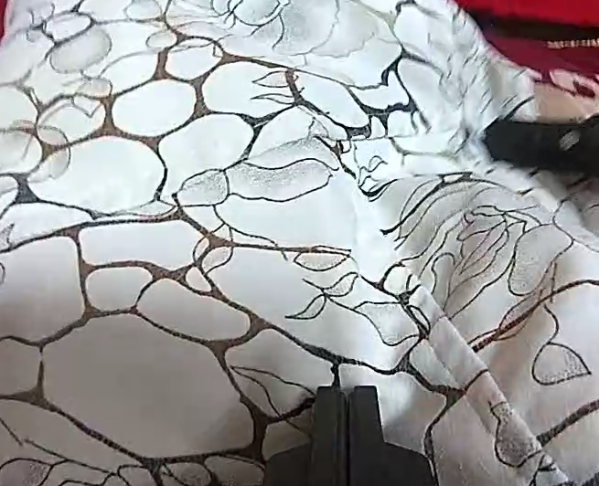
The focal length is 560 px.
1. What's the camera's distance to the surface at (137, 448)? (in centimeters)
~10.7 cm
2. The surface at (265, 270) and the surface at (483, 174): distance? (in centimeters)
~8.7 cm
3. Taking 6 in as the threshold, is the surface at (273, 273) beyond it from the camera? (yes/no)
no
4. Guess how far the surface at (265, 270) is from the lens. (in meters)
~0.124 m
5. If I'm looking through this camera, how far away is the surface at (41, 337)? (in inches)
~4.5 in
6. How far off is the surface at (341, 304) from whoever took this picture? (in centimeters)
~12.4 cm
